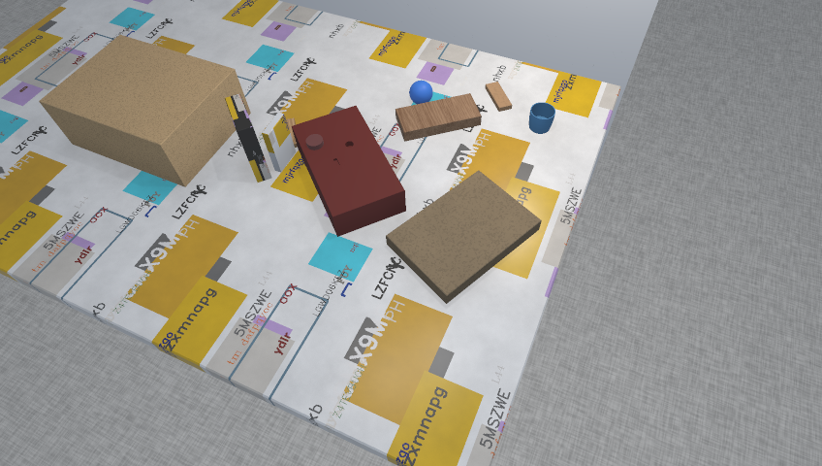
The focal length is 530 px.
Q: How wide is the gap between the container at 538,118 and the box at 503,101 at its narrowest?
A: Approx. 4.0 centimeters.
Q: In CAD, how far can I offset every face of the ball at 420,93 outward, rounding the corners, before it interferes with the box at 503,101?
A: Approx. 9.6 centimeters.
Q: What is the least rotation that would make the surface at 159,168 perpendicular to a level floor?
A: Approx. 0°.
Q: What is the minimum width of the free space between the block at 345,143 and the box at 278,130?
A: Approx. 0.5 centimeters.
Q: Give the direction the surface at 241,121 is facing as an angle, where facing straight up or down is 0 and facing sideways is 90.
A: Approx. 0°.
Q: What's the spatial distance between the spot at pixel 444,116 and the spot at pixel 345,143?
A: Approx. 17.3 centimeters.
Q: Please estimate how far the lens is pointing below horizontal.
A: Approx. 55°.
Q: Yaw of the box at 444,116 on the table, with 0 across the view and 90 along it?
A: Approx. 15°.
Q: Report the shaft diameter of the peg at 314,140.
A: Approx. 2.5 centimeters.
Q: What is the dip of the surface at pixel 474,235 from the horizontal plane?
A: Approx. 0°.
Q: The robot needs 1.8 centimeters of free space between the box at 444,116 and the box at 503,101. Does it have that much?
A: Yes.
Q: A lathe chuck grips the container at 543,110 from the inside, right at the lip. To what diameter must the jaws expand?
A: Approx. 3.7 centimeters.
